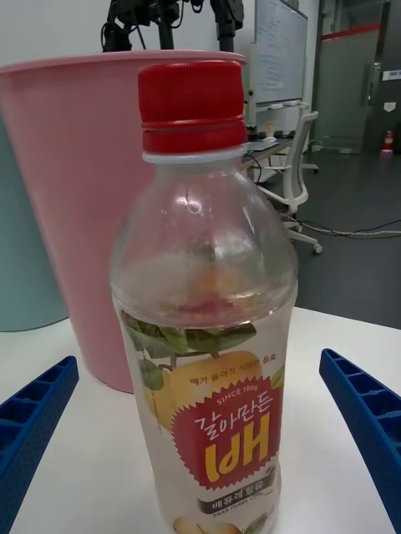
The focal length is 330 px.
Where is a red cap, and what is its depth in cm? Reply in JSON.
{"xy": [196, 106], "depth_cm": 8.4}
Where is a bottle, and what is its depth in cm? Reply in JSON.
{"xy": [204, 288], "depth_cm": 9.4}
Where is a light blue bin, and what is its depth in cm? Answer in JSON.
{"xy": [28, 288], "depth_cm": 31.9}
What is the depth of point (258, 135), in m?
2.688
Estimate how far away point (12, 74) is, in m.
0.156
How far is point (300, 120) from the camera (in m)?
1.864
